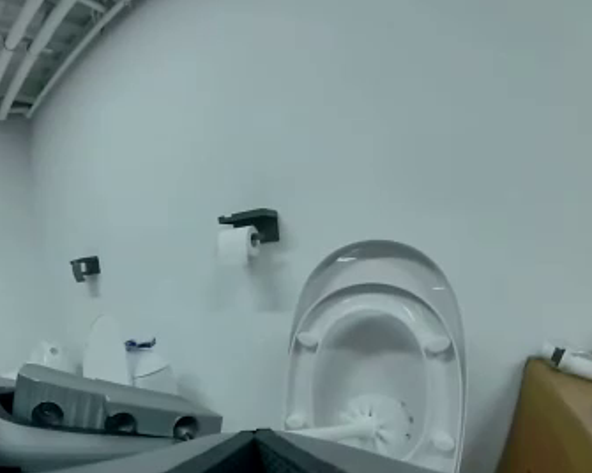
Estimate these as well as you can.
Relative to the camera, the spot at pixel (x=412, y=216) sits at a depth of 0.737 metres.
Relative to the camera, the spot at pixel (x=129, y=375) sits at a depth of 0.718 metres.
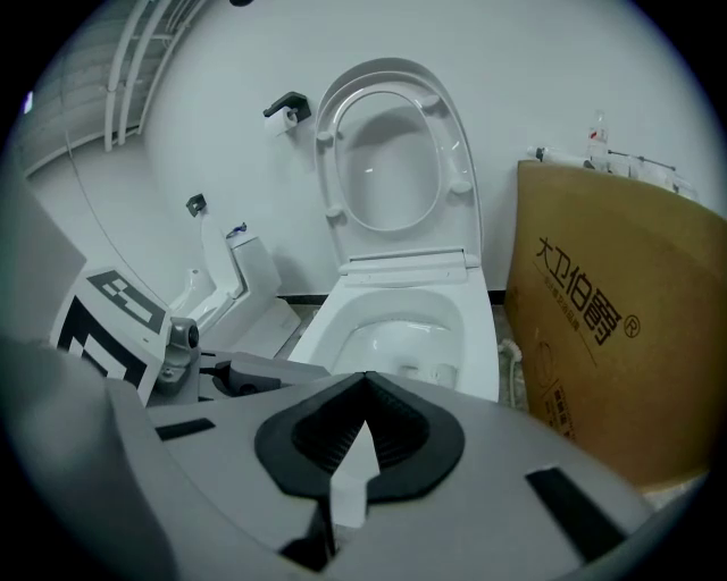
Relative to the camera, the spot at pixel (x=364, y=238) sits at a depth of 0.440 metres.
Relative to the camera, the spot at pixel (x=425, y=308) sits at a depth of 0.395 metres.
